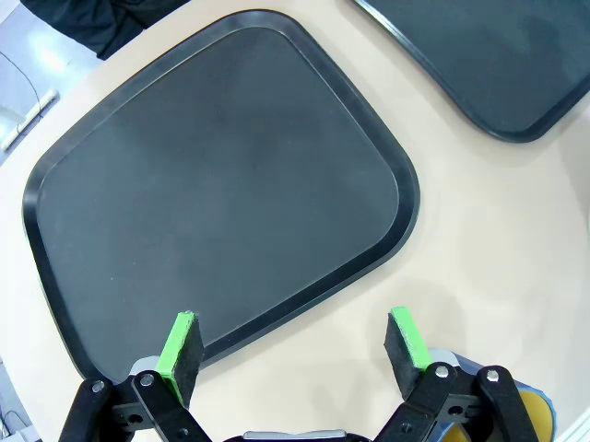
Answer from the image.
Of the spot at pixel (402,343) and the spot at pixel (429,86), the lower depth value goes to the spot at pixel (402,343).
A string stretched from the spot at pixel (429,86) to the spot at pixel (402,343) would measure 9 inches.
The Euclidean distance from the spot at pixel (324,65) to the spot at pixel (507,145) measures 7 inches.
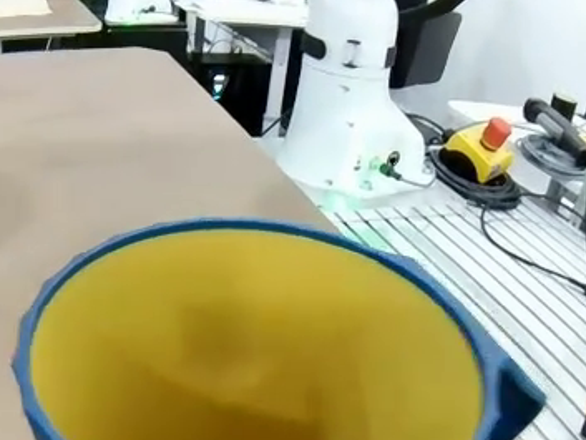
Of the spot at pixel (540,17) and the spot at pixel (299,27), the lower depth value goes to the spot at pixel (299,27).
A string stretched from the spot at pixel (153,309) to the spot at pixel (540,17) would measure 94 inches.
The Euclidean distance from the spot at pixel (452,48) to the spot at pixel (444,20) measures 15 inches.
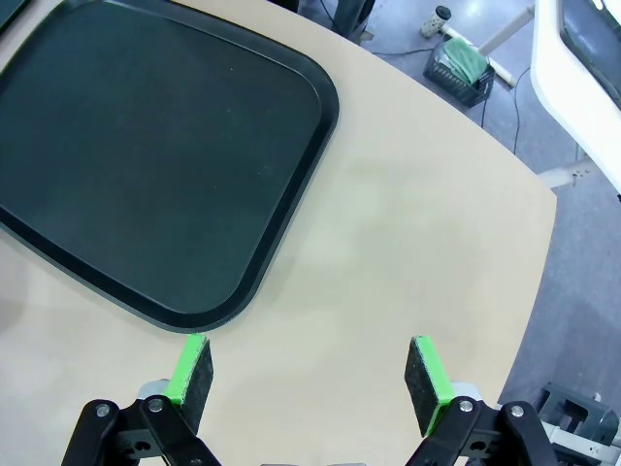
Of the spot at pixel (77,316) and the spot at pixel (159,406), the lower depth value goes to the spot at pixel (159,406).
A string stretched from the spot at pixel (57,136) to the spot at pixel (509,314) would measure 19 inches.
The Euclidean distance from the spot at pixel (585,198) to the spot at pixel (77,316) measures 86 inches.
